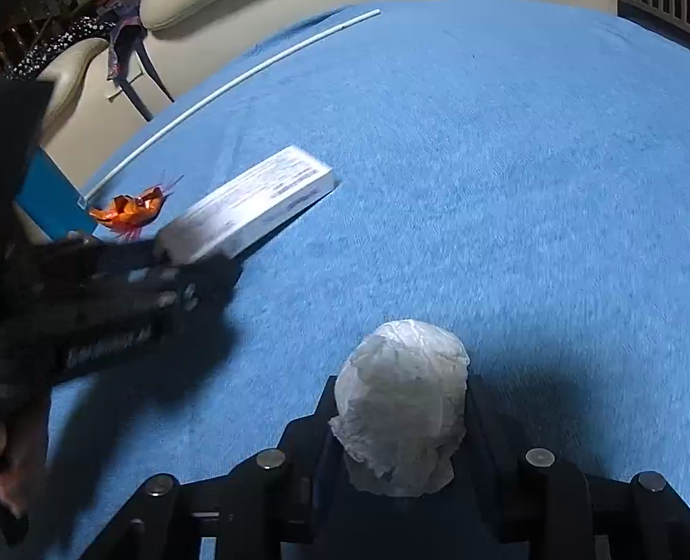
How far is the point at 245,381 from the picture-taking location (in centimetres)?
16.3

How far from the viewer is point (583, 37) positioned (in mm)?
256

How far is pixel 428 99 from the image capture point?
0.829 feet

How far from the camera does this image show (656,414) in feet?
0.292

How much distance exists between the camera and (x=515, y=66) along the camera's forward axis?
249 millimetres

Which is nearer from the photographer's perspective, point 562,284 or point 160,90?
point 562,284

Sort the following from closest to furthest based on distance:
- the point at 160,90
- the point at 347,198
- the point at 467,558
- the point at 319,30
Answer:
1. the point at 467,558
2. the point at 347,198
3. the point at 319,30
4. the point at 160,90

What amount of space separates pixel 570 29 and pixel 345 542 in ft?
1.449

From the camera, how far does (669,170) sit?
139 millimetres

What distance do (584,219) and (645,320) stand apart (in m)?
0.056

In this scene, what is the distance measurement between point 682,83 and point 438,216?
0.777 ft

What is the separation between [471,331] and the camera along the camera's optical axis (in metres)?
0.136

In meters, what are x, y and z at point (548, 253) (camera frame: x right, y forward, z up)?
(0.084, 0.142, 0.011)

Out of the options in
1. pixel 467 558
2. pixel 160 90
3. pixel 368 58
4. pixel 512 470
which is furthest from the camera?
pixel 160 90

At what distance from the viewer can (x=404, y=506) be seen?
0.108m

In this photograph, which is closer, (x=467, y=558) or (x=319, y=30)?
(x=467, y=558)

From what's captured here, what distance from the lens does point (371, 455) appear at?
0.091 meters

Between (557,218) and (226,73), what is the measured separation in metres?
0.578

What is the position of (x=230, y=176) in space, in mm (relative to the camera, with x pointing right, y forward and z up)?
(-93, 290, 82)

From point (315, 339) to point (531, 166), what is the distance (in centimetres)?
13.8

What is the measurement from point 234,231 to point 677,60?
37.4cm

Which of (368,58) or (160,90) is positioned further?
(160,90)

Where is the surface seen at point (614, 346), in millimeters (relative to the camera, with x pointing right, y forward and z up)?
(94, 109, -24)
